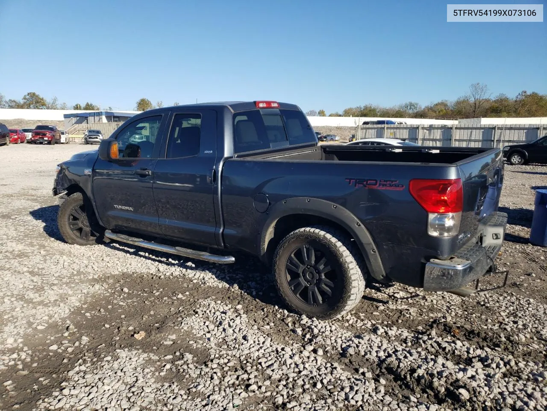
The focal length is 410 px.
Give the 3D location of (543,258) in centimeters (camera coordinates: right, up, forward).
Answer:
(361, -71, 554)

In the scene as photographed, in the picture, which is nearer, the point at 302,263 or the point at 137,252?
the point at 302,263

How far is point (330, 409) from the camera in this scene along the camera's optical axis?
2.66 m

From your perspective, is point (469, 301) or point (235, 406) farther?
point (469, 301)

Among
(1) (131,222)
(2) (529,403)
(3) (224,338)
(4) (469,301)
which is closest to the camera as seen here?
(2) (529,403)

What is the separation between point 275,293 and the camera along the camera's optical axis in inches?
174

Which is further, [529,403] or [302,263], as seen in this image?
[302,263]

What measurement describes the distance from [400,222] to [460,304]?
1.51 metres

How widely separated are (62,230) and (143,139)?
2208 mm

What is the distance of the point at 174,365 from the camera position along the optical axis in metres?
3.15

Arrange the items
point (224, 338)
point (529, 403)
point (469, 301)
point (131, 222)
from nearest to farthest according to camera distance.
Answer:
point (529, 403)
point (224, 338)
point (469, 301)
point (131, 222)

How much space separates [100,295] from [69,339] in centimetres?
93

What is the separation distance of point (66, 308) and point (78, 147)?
3467cm

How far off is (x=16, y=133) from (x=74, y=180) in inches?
1452

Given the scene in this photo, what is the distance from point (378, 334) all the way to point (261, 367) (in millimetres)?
1095

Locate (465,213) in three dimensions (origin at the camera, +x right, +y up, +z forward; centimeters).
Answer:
(150, -7, 324)

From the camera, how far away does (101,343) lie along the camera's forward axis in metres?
3.46

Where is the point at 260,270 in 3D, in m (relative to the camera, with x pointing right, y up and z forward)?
(-0.17, -0.80, 5.11)

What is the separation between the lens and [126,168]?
5.07 m

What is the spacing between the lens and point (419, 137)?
98.8ft

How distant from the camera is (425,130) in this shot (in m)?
30.4

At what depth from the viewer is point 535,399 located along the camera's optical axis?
2.69 meters

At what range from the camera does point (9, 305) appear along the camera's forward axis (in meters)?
4.17
